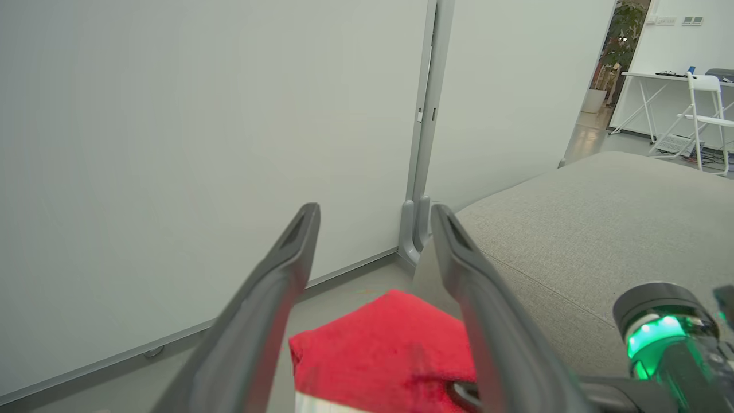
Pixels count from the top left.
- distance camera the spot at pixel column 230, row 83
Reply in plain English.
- Maybe 0.445 m.
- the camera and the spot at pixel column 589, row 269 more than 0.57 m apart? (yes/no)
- no
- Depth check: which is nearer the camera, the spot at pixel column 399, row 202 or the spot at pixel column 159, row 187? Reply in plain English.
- The spot at pixel column 159, row 187 is closer to the camera.
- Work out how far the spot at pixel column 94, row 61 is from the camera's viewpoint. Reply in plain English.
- That's 0.341 m.
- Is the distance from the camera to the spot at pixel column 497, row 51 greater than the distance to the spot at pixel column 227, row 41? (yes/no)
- yes
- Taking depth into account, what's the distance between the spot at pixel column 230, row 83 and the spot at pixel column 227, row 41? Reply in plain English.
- Best guess: 0.061 m.
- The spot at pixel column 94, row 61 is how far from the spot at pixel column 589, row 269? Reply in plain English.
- About 0.725 m.
